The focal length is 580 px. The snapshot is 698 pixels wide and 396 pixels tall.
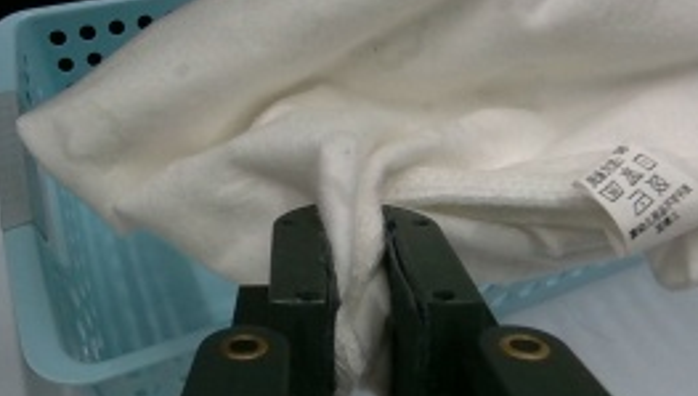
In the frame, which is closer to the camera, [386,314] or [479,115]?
[386,314]

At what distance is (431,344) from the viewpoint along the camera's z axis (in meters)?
0.075

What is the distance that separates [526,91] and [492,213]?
0.106 ft

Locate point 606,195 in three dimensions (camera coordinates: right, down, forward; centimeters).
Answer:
(4.5, 0.0, 10.5)

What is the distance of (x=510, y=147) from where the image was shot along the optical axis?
0.399ft

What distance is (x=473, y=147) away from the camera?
11.9 centimetres

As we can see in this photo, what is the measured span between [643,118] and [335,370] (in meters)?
0.088

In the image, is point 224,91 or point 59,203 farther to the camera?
point 59,203

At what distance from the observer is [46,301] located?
0.167m

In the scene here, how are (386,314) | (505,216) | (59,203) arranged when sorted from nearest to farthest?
(386,314), (505,216), (59,203)

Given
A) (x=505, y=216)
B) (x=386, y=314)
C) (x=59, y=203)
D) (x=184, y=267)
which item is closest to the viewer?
(x=386, y=314)

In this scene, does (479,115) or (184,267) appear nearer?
(479,115)

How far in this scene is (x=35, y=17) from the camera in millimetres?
274

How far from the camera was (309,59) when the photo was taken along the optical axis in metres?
0.120

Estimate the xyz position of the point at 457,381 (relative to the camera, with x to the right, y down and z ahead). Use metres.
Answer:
(0.014, 0.024, 0.076)

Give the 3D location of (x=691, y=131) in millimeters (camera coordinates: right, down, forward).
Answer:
(69, -13, 123)

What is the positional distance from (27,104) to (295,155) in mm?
188

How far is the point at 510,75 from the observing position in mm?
126

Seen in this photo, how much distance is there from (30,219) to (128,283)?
87mm

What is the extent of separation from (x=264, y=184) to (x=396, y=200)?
2.7 cm

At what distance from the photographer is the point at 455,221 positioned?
0.115 m

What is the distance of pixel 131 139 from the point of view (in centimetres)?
12.1
